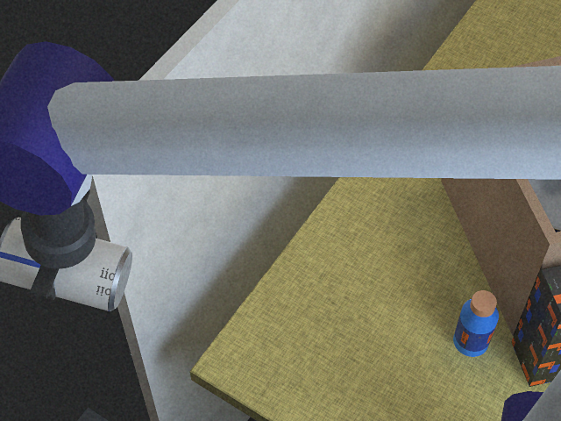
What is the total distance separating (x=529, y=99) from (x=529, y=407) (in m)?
0.506

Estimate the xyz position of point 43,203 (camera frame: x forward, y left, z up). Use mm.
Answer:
(766, 184, 6)

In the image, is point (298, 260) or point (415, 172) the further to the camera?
point (298, 260)

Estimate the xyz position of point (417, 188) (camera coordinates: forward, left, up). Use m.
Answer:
(1.416, -0.197, 0.032)

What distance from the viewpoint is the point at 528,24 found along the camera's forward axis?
5.253 ft

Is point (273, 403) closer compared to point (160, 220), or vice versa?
point (160, 220)

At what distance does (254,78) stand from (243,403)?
639 mm

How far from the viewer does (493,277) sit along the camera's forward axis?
4.260 feet

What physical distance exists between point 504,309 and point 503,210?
0.495 feet

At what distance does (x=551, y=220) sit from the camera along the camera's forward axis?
1.298 meters

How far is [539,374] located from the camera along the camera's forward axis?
3.972ft

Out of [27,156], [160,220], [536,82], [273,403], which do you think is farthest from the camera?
[273,403]

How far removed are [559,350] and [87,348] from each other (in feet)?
3.649

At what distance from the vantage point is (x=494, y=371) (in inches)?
49.28

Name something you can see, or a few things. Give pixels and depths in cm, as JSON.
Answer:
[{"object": "bottle", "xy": [476, 324], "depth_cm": 120.1}]

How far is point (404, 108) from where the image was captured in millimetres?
619

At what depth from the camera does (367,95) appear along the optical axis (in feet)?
2.076

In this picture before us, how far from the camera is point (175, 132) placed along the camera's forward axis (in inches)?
27.03
